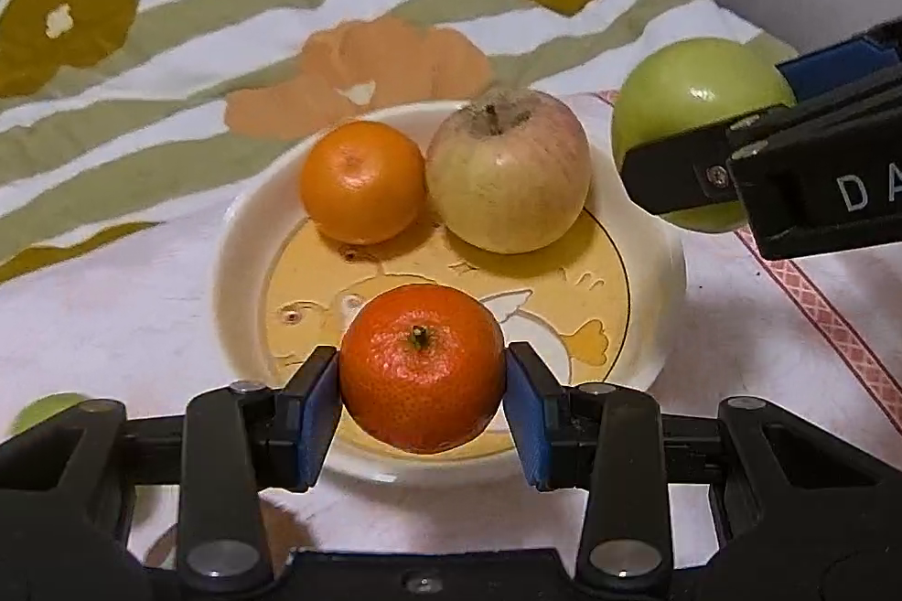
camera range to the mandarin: 13 centimeters
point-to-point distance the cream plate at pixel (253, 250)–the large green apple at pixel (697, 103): 21 centimeters
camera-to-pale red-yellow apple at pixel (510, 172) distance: 27 centimeters
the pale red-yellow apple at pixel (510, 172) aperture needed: 7 centimeters
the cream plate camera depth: 31 centimeters
